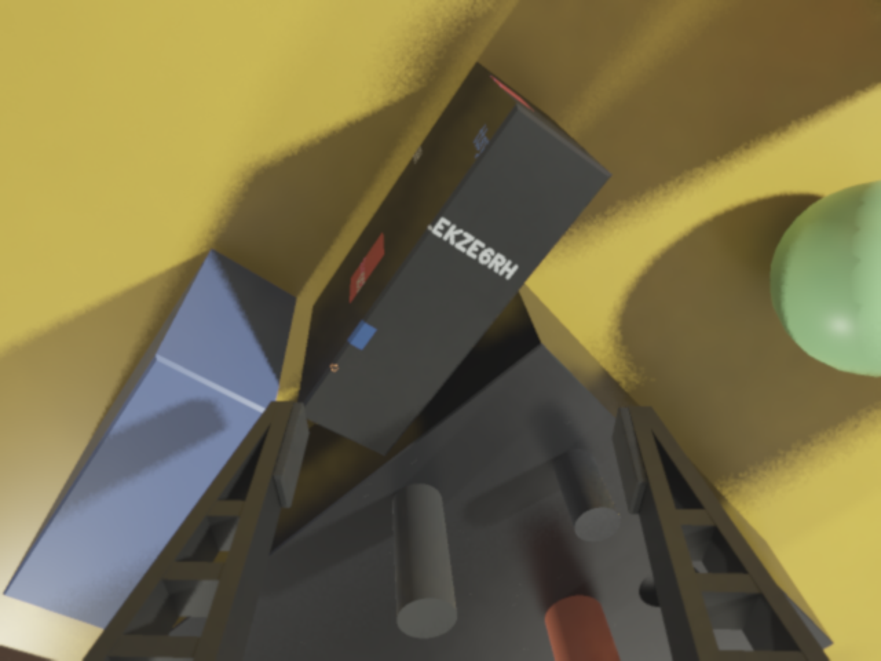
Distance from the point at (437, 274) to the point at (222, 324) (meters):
0.063
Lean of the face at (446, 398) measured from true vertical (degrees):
0
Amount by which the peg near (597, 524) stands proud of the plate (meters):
0.023
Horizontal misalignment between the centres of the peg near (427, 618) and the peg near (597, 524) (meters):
0.046
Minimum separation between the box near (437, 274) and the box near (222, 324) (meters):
0.005
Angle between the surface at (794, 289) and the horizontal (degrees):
81
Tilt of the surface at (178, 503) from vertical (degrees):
90
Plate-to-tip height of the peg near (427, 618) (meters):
0.039
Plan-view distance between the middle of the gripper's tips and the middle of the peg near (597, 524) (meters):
0.058
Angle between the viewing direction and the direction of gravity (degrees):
30
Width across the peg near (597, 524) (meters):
0.012
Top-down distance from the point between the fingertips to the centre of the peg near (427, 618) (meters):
0.056
